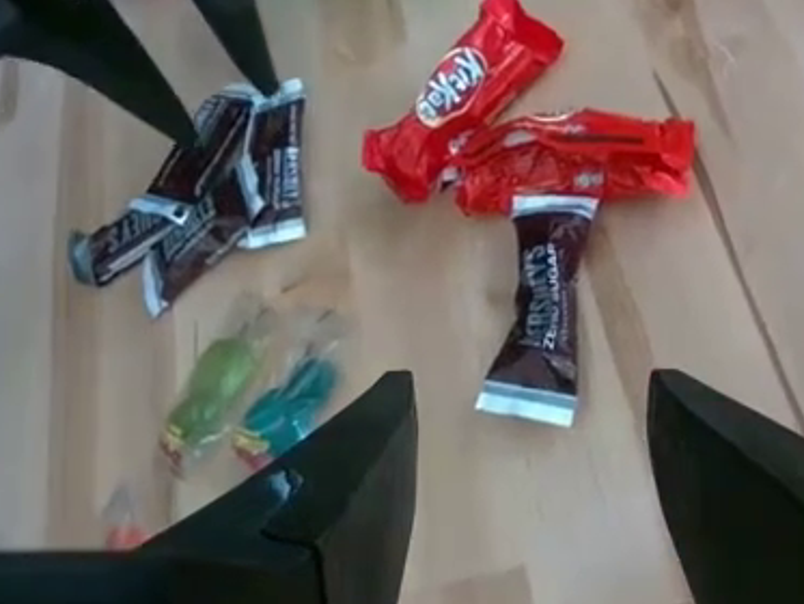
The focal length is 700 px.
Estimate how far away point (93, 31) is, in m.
0.28
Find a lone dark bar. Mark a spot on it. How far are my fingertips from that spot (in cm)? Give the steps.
Where the fingertips would meet: pixel (549, 406), depth: about 10.9 cm
Lone dark bar: pixel (542, 305), depth: about 22.2 cm
Forward = object depth - fingertip depth = 22.2 - 10.9 = 11.3 cm
Right of the fingertips: about 0.9 cm
Down from the fingertips: about -1.3 cm
Straight-line distance = sqrt(forward^2 + right^2 + down^2) = sqrt(11.3^2 + 0.9^2 + (-1.3)^2) = 11.4 cm
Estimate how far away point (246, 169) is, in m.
0.29
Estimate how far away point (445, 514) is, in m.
0.23
